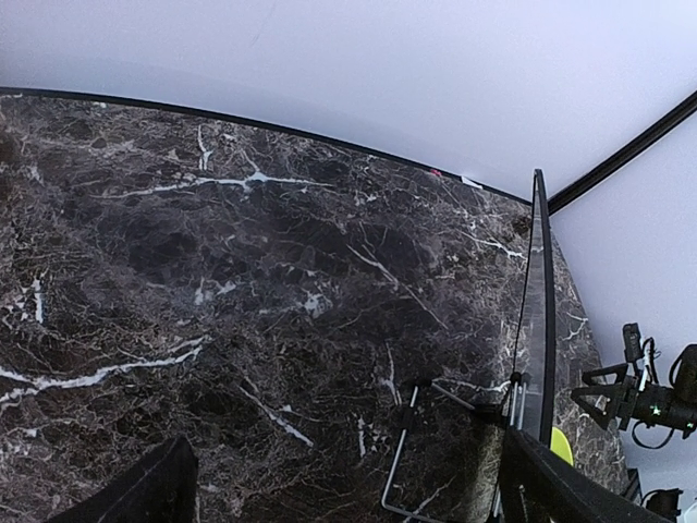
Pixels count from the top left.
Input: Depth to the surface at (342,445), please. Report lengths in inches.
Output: 12.8
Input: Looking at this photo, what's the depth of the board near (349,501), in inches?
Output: 11.8
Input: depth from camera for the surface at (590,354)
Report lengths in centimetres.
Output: 67.2
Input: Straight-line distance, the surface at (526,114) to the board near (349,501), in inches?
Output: 25.3
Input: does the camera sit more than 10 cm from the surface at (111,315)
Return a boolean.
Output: true
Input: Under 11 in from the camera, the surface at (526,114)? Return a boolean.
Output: false
